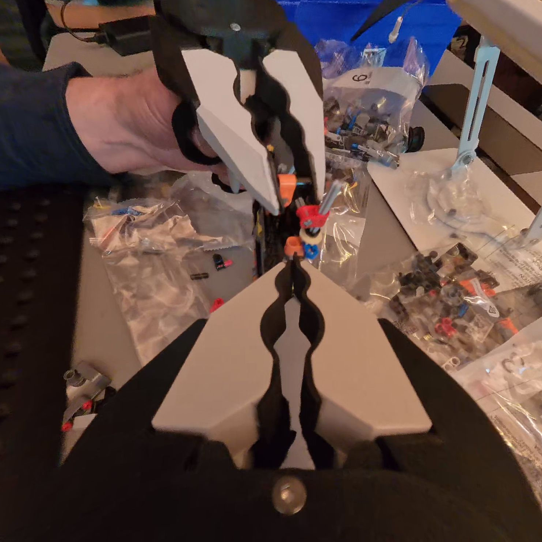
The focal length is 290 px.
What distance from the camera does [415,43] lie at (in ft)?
1.361

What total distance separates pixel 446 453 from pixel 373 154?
1.261 feet

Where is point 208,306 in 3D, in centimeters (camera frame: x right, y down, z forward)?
(-5.2, 3.2, 25.4)

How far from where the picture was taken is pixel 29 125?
264 mm

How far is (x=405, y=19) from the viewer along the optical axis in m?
0.462

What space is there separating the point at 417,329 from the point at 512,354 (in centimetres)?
7.3

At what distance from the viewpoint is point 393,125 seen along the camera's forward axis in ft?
1.262

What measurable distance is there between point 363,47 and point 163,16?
41.3 centimetres

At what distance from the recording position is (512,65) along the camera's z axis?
177.5 centimetres

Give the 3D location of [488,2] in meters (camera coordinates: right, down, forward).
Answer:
(0.170, -0.207, 0.232)

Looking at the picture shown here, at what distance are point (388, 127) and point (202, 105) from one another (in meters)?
0.307

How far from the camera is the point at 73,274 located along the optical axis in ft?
0.887

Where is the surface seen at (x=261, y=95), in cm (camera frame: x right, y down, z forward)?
(-0.4, -10.2, 18.1)

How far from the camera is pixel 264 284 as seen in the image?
0.112 meters

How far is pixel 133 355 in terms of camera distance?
234mm

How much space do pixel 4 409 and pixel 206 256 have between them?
0.580 ft

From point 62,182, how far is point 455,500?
1.228ft

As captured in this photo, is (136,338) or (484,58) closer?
(136,338)

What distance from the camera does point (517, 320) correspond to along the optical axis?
242 millimetres
